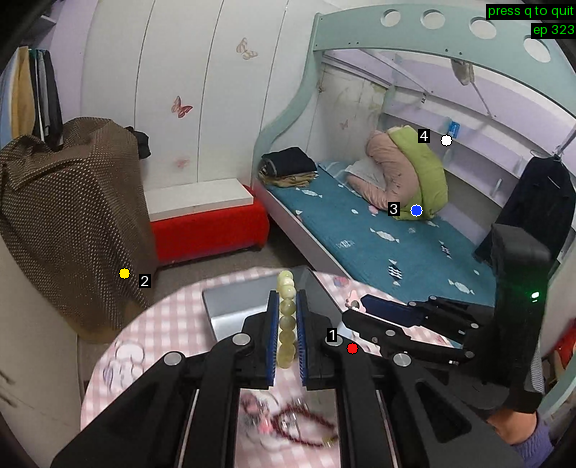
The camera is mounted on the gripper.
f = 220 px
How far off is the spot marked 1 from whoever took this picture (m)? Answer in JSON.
{"estimate_m": 0.07}
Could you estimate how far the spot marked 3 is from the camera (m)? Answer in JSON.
{"estimate_m": 1.28}
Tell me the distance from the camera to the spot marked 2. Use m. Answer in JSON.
{"estimate_m": 0.57}
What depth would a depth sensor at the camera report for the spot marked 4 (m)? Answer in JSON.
{"estimate_m": 1.26}
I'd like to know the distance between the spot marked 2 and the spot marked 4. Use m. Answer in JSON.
{"estimate_m": 2.05}
